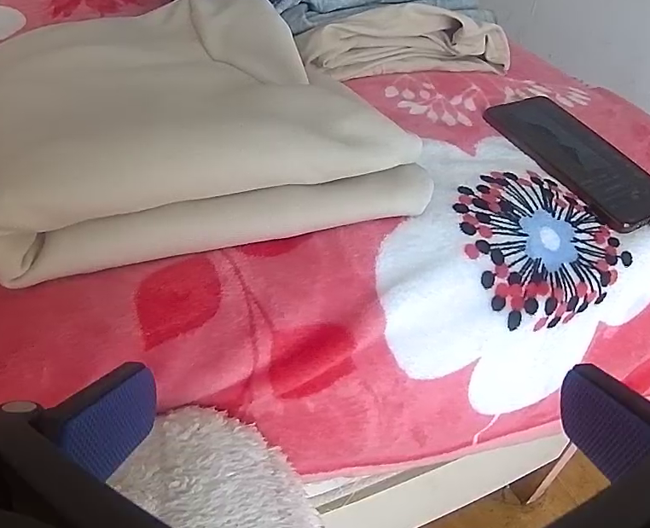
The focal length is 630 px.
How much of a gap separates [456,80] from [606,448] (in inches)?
19.18

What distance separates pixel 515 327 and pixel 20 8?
1.982ft

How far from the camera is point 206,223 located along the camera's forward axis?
0.324 m

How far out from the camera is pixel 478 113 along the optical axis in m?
0.516

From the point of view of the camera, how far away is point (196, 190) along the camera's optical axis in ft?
1.030

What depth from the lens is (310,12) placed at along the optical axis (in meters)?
0.511

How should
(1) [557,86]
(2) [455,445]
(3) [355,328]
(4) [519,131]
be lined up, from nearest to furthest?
1. (3) [355,328]
2. (2) [455,445]
3. (4) [519,131]
4. (1) [557,86]

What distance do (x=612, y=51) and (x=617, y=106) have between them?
3.020 feet

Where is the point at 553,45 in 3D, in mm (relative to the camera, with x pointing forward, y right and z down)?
(1481, 577, -550)

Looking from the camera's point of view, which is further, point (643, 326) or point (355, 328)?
point (643, 326)

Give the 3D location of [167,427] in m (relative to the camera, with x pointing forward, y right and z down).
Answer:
(0.262, -0.067, 0.070)

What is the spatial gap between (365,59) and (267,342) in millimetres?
305

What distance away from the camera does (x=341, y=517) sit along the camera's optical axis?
506 mm

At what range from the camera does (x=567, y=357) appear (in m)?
0.411

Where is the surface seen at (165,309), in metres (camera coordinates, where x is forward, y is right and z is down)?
(0.301, -0.076, 0.022)

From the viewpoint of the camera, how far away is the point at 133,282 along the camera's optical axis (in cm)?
30.8

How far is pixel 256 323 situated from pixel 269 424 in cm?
5.3

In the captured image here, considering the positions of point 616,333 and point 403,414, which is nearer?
point 403,414

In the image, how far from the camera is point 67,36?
1.394ft

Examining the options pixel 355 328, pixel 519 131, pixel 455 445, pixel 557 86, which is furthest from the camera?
pixel 557 86

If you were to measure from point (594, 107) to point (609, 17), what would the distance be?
3.148ft

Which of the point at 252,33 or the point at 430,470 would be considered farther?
the point at 430,470

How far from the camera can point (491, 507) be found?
0.776 metres
